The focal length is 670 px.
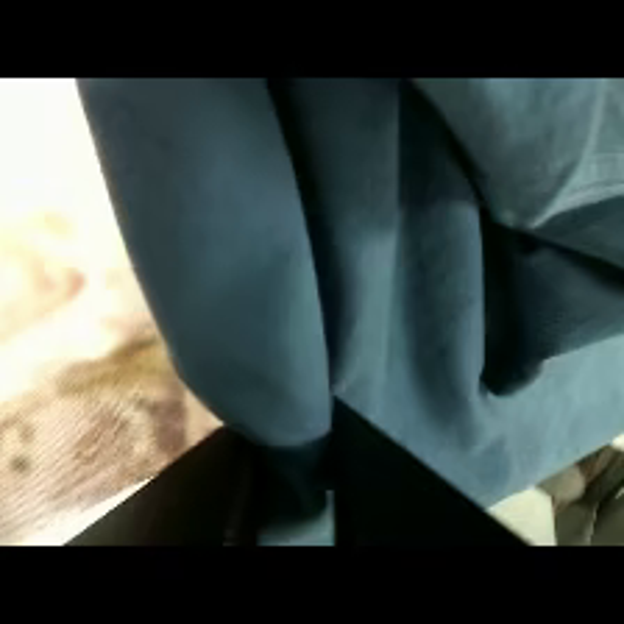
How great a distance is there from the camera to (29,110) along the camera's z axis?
14.1 centimetres

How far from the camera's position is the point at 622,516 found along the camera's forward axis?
52.5cm

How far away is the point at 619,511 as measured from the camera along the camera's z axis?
52.5 centimetres

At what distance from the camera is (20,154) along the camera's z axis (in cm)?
14.2
